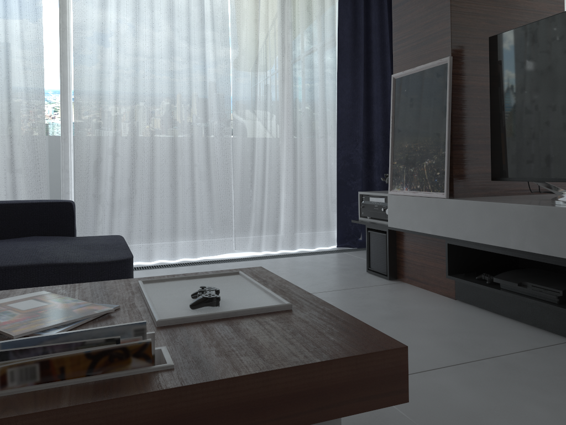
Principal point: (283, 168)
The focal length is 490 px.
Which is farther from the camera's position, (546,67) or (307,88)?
(307,88)

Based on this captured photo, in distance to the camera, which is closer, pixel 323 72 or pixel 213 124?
pixel 213 124

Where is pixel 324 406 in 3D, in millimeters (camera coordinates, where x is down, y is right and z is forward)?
(392, 68, 807)

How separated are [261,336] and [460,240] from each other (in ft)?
5.35

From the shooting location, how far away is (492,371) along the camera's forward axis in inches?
61.8

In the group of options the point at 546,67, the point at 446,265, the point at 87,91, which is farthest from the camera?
the point at 87,91

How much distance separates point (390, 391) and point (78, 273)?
1548mm

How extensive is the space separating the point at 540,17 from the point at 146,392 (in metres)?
2.76

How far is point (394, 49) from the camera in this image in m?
2.87

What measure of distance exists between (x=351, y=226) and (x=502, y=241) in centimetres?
208

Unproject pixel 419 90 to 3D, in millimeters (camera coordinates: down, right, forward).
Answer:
(-423, 739, 2636)

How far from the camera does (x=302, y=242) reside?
3.99 metres

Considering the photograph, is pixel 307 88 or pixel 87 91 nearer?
pixel 87 91

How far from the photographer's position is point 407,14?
108 inches

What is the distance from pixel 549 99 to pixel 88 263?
2.06m

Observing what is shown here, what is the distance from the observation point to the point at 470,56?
2.47m

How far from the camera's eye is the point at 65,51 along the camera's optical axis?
3.43 metres

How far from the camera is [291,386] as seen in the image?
786 millimetres

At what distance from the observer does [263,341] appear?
904mm

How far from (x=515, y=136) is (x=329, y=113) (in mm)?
1995

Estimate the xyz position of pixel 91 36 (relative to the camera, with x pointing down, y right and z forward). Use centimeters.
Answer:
(-92, -134, 342)

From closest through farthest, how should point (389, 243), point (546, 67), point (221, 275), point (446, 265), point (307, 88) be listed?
point (221, 275)
point (546, 67)
point (446, 265)
point (389, 243)
point (307, 88)

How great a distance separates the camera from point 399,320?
2115 mm
